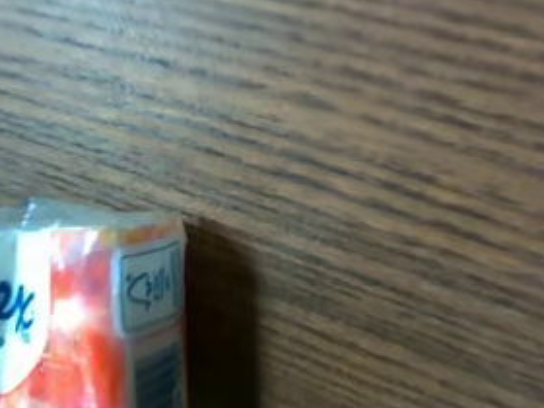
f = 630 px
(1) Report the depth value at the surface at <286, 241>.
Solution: 0.101 meters.
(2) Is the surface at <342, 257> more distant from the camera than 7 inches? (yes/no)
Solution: No.
